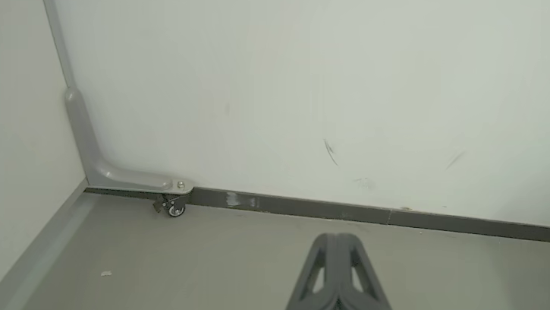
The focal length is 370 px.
is the camera less than 50 cm away from the spot at pixel (x=155, y=178)
[A] No
[B] Yes
Answer:
[A] No
Who's farther from the camera here, the spot at pixel (x=485, y=122) or the spot at pixel (x=361, y=213)?
[A] the spot at pixel (x=485, y=122)
[B] the spot at pixel (x=361, y=213)
Answer:
[B] the spot at pixel (x=361, y=213)
Can you tell how far the spot at pixel (x=488, y=204) is from the camera?
[A] 110.3 cm
[B] 78.3 cm
Answer:
[B] 78.3 cm
camera to the spot at pixel (x=98, y=106) distance pls
[A] 54.6 cm
[B] 82.3 cm
Answer:
[B] 82.3 cm
What's the camera depth reading for the spot at pixel (x=241, y=66)?
[A] 17.3 cm
[B] 151.5 cm
[C] 73.5 cm
[D] 35.7 cm
Answer:
[C] 73.5 cm
